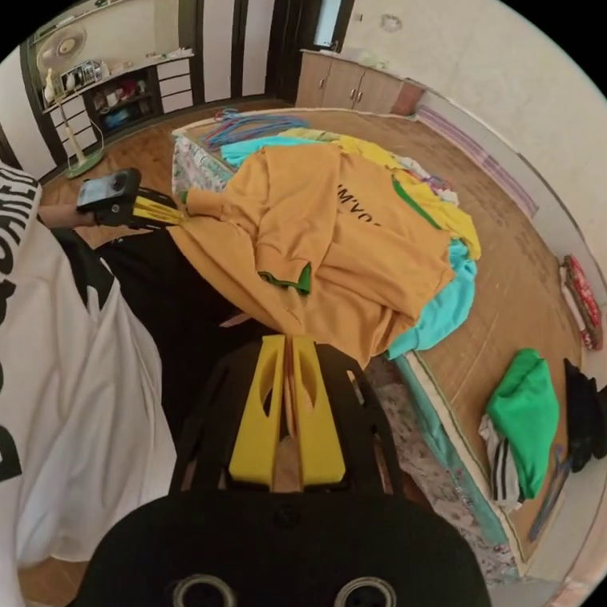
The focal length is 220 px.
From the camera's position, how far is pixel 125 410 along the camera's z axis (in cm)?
13.9

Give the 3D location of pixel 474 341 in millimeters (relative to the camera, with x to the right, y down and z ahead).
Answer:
(427, 76, 466)

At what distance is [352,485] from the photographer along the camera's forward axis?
5.0 cm

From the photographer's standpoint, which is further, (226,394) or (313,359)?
(313,359)

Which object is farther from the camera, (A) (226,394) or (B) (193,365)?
(B) (193,365)

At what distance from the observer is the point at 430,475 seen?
1.422 feet

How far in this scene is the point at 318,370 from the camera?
0.299 ft

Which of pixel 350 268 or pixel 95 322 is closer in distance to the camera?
pixel 95 322

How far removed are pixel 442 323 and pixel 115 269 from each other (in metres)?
0.599

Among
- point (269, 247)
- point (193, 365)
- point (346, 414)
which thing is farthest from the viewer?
point (269, 247)

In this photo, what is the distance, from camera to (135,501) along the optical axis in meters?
0.113

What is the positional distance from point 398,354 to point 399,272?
0.143 meters

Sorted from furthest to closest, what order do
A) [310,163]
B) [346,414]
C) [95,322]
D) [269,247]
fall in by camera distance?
[310,163], [269,247], [95,322], [346,414]

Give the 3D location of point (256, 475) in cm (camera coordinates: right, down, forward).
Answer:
(-1.3, 4.8, 5.1)

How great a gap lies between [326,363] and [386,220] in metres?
0.463

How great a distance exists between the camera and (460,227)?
543 millimetres

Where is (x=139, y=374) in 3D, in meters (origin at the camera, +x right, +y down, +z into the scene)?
(-0.157, 0.062, 0.171)

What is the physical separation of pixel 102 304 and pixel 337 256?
0.345 meters

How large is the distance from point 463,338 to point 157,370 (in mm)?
596

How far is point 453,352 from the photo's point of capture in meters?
0.431

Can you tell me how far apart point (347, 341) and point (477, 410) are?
378 millimetres

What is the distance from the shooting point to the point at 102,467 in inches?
3.77

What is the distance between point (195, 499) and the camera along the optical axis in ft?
0.122
